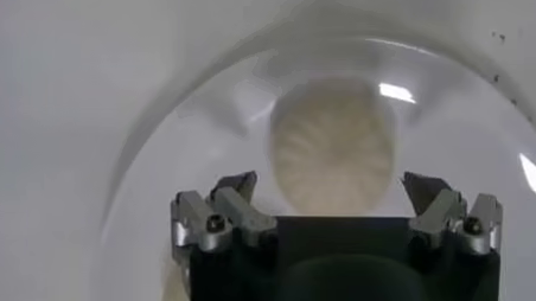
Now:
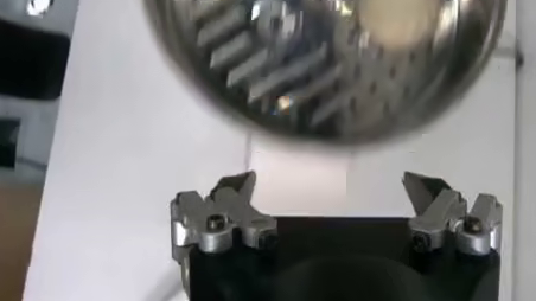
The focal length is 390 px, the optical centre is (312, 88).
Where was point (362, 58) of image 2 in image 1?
out of view
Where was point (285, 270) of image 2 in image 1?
on the gripper
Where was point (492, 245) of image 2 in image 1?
on the gripper
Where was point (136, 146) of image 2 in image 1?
out of view
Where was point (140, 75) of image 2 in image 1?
out of view
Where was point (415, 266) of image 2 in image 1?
on the gripper
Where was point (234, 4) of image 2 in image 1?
out of view
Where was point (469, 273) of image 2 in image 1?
on the gripper
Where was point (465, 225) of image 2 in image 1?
on the gripper
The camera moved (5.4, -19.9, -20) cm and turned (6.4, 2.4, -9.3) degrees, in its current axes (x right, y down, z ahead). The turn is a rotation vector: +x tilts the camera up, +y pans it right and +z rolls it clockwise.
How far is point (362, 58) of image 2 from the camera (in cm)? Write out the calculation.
Match in image 1: out of view, so can't triangulate
Estimated depth ≈ 37.4 cm
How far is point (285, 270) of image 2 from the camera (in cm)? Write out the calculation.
Match in image 1: it moves with the camera, so can't triangulate
Estimated depth ≈ 13.3 cm
